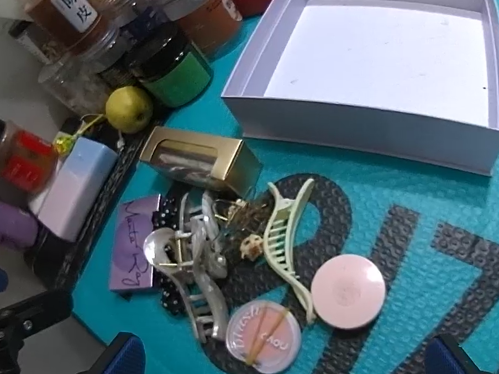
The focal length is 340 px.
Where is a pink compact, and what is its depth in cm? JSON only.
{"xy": [347, 291], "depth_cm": 21.9}
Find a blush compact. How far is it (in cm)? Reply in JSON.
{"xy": [263, 338], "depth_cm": 23.4}
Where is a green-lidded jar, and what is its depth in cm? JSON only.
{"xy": [176, 70], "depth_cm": 31.0}
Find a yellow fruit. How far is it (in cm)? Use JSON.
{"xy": [129, 109], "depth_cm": 33.1}
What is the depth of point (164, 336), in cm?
26.8
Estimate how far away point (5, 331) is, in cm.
10.8
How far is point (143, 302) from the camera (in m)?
0.28
